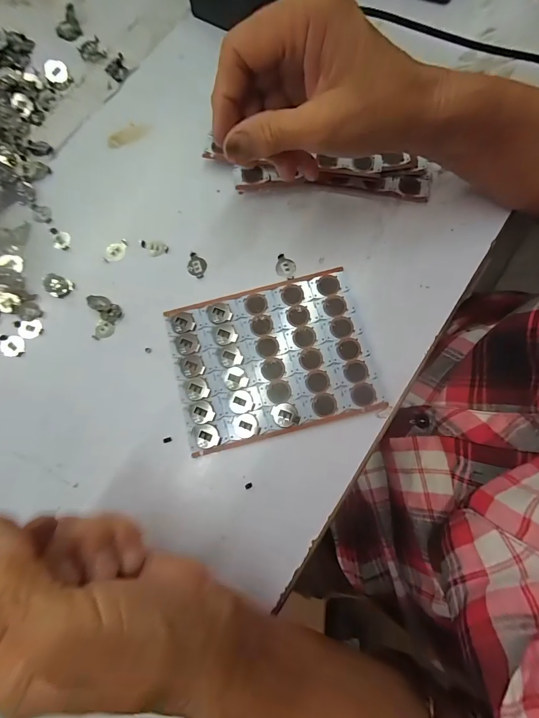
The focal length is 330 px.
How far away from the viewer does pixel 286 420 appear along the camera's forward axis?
0.241m

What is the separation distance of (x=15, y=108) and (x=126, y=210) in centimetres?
15.7

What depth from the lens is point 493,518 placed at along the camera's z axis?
0.195m

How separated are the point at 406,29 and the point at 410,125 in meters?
0.180

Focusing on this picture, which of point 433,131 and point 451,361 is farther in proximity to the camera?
point 451,361

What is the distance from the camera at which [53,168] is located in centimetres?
29.6

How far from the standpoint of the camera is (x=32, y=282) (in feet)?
0.896

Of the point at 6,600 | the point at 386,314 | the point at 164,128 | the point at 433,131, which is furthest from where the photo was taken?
the point at 164,128

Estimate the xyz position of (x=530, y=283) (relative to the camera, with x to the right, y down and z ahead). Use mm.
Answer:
(327, -95, 411)

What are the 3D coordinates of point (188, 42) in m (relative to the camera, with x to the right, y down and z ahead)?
(-0.078, -0.307, 0.318)

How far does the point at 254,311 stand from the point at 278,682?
228 mm

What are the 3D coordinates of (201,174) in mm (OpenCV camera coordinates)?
(-60, -163, 290)

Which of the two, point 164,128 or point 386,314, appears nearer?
point 386,314

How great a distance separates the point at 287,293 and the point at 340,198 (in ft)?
0.326

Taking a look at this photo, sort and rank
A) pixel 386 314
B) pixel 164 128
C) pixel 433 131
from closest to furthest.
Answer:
pixel 433 131, pixel 386 314, pixel 164 128

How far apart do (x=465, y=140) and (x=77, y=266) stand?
30.2cm

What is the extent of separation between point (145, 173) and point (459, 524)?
37.0 centimetres

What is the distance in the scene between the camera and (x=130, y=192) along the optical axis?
0.289 meters

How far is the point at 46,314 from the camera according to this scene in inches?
10.60

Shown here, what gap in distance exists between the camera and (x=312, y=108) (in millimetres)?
182

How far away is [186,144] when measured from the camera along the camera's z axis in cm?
29.3

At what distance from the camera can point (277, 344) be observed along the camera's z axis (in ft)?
0.845

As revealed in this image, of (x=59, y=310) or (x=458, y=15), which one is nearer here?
(x=59, y=310)
